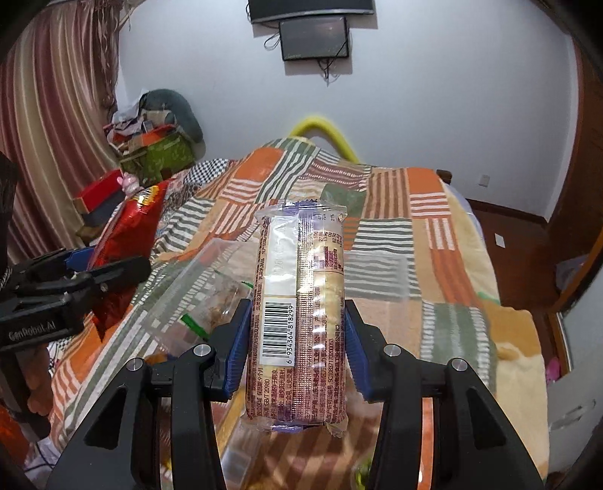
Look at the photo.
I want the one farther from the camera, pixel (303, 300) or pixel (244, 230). pixel (244, 230)
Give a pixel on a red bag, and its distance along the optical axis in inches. (128, 234), 5 inches
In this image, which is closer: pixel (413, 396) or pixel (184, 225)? pixel (413, 396)
